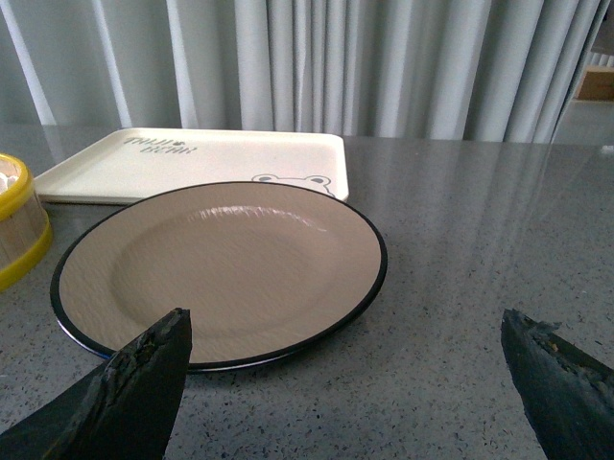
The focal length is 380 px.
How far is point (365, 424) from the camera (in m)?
0.208
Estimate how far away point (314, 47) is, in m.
0.615
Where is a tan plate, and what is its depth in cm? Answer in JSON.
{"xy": [222, 264], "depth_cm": 30.6}
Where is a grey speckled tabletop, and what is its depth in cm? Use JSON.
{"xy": [480, 249], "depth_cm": 36.7}
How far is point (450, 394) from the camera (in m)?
0.225
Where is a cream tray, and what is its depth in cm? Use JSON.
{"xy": [202, 158], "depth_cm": 57.6}
